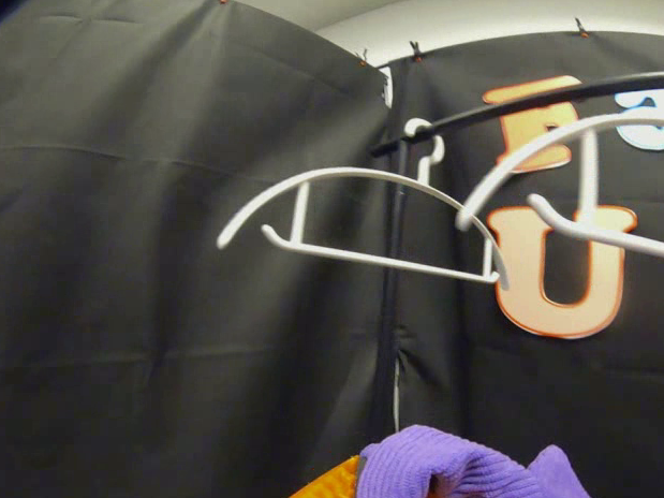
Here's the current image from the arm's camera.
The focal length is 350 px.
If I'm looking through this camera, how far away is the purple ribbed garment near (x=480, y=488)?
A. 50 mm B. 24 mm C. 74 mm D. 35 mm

C

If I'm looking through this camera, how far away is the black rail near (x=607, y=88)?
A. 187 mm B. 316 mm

A

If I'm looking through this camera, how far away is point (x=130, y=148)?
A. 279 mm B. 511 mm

B

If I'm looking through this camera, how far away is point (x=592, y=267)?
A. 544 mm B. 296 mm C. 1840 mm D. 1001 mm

A

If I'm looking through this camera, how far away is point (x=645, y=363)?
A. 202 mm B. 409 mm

B

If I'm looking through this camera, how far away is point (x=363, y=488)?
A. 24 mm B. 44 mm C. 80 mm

C

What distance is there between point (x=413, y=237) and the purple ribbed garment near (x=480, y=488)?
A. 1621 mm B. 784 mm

B

